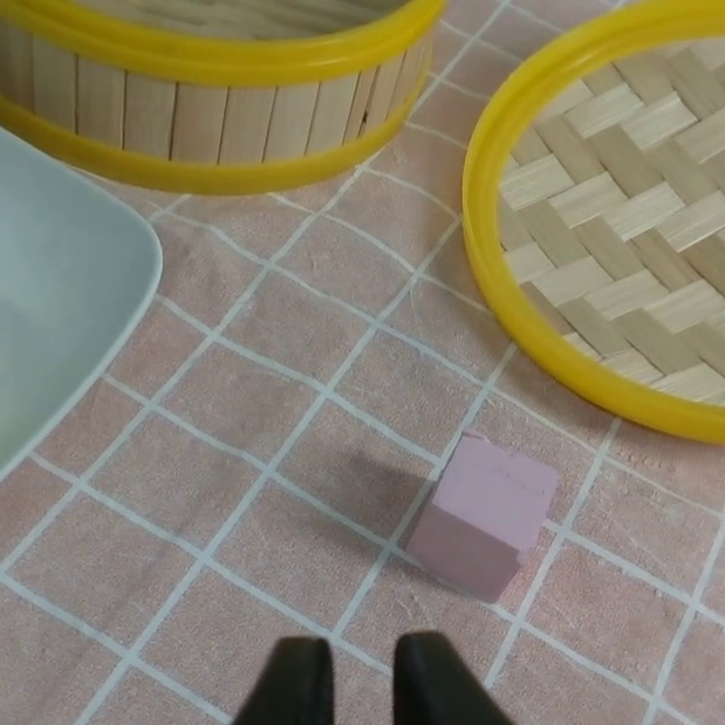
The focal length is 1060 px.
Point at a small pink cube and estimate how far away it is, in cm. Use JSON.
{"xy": [478, 528], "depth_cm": 32.1}
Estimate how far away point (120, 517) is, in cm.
34.0
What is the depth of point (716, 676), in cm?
34.5
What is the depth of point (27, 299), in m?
0.376
